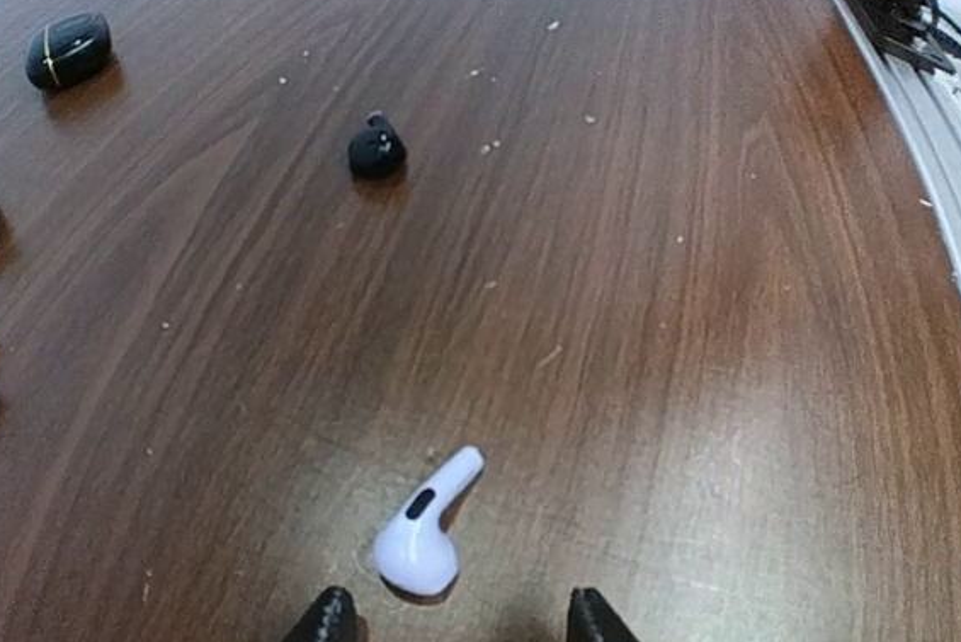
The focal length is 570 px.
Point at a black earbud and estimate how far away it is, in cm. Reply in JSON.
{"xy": [378, 152], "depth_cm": 16.6}
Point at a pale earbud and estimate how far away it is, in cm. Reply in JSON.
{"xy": [412, 549], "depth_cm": 10.3}
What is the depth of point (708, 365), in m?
0.137
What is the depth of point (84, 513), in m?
0.109
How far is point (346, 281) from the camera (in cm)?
14.9
